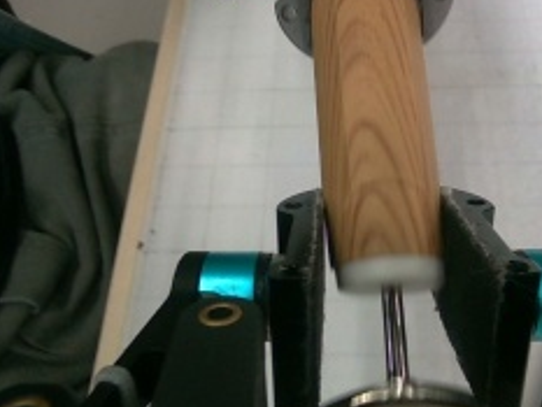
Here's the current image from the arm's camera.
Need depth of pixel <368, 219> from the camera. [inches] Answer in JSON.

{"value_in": 3.3}

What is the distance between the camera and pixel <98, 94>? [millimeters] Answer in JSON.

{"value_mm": 356}

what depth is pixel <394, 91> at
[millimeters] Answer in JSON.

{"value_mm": 87}

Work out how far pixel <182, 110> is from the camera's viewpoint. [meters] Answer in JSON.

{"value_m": 0.241}

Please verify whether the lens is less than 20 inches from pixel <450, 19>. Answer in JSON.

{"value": true}

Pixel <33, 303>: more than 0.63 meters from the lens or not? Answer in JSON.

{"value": false}

